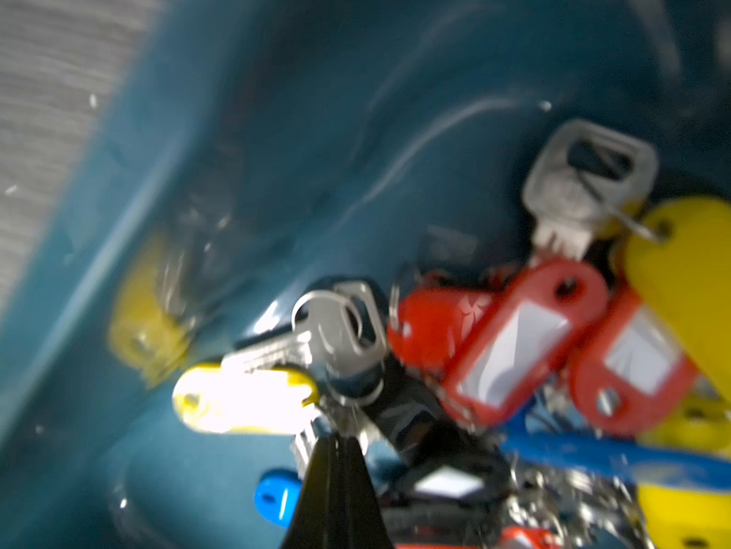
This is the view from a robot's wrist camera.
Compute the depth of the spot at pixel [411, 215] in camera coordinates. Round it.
I'd say 9 cm.
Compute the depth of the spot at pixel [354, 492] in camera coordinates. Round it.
I'd say 7 cm.
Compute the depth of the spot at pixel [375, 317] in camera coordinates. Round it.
I'd say 9 cm.
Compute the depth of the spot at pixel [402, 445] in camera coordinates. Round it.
I'd say 10 cm.
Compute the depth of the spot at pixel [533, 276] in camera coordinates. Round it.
I'd say 7 cm.
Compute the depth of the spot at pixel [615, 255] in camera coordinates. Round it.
I'd say 7 cm.
